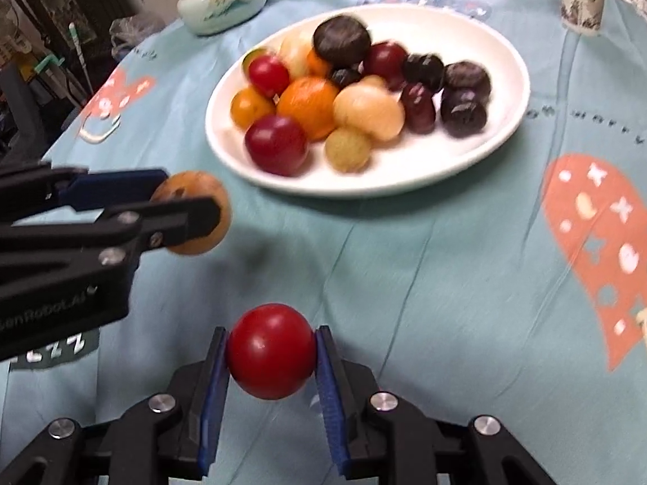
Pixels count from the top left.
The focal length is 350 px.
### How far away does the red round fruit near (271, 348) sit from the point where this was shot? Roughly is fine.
103 mm

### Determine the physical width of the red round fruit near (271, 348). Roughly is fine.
29 mm

